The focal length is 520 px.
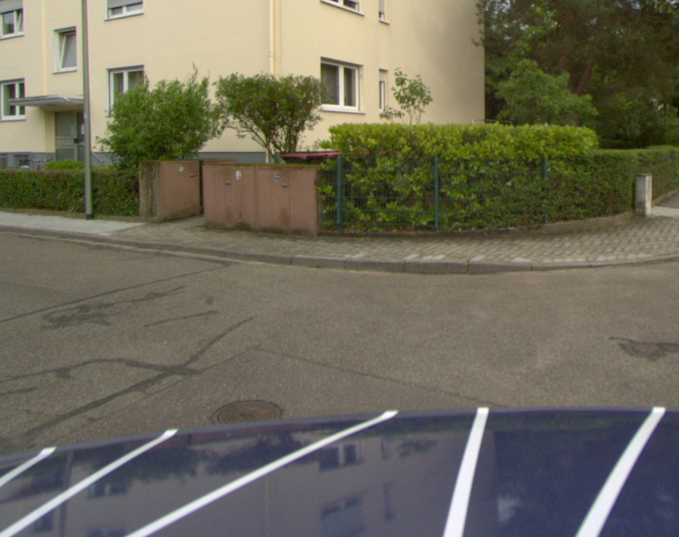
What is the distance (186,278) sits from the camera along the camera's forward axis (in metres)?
7.59

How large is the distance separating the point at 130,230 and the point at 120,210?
550mm

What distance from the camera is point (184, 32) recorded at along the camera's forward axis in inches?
551

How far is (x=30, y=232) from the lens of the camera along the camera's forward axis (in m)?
12.0

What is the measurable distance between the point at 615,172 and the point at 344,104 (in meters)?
8.54

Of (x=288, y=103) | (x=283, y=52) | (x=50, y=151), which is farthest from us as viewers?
(x=50, y=151)

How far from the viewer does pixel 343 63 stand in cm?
1361

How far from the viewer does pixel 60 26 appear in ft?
58.1

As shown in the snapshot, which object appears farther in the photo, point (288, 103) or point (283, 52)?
point (283, 52)

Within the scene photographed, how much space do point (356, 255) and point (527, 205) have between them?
2653 millimetres

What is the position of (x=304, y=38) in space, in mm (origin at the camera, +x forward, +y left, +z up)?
(12475, 875, 5513)

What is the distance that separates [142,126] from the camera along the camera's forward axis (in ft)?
36.4

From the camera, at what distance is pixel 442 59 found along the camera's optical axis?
1728 cm

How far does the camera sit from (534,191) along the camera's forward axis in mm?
7553

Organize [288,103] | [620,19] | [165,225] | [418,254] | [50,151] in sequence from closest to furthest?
[418,254]
[288,103]
[165,225]
[620,19]
[50,151]

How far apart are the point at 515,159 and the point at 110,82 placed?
1340cm

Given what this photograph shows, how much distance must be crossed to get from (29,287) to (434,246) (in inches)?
192

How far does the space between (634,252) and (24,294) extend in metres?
7.60

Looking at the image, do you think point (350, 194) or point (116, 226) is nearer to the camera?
point (350, 194)

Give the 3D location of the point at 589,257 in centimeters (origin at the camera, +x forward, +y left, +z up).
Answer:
(684, -347, 6)

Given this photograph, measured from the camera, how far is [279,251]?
8333mm

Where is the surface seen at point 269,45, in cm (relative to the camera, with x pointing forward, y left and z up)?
(1206, 159, 507)

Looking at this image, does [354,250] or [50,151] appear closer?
[354,250]
